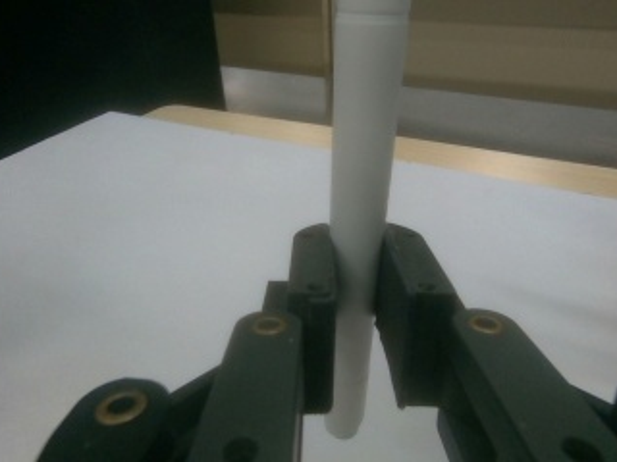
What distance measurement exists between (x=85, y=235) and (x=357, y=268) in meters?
0.294

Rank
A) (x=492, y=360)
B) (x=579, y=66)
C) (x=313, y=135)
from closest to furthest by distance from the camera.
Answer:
(x=492, y=360)
(x=313, y=135)
(x=579, y=66)

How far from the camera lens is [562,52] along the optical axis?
4.272 feet

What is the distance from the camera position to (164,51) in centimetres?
116.2

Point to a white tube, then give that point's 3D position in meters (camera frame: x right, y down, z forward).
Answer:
(363, 193), at (0.010, -0.007, 0.076)

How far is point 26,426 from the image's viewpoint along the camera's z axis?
0.652ft

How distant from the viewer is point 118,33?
3.363 ft

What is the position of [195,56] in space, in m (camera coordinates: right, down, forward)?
(-0.336, -0.522, 1.256)

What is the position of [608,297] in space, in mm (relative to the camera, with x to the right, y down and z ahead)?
(174, 39, 238)

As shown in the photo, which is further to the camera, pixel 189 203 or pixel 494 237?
pixel 189 203

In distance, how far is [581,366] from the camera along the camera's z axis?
203mm

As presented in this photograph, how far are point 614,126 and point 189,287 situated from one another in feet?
7.855

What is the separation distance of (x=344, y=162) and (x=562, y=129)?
2.325 meters

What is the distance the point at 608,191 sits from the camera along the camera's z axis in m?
0.359

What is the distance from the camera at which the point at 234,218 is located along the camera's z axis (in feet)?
1.080

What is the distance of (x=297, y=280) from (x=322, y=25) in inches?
67.66

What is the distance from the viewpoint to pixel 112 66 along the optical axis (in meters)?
1.022

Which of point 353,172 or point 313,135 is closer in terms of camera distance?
point 353,172
